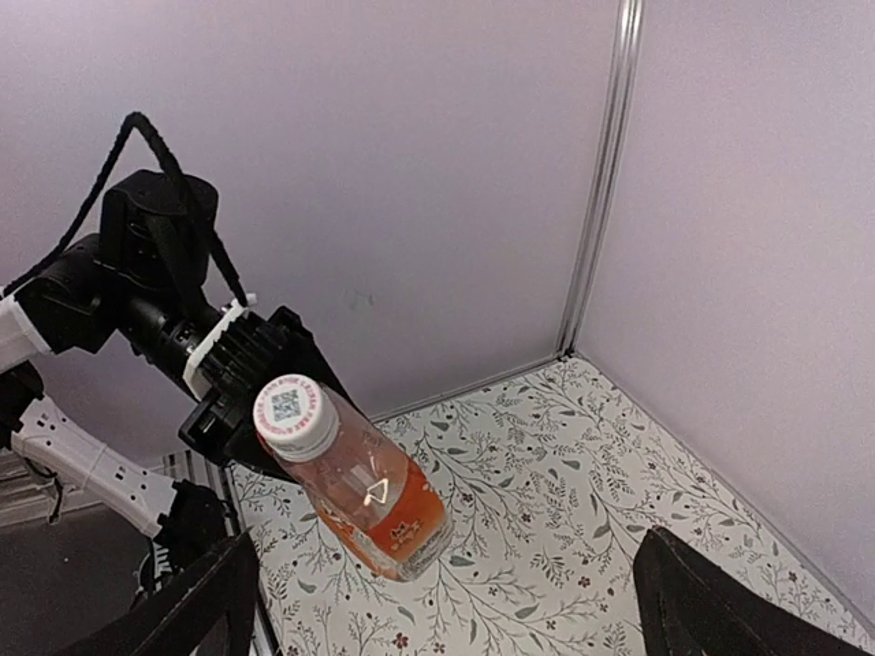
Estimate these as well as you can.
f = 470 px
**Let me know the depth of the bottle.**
18.4 centimetres

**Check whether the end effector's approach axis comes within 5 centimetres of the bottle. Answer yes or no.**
no

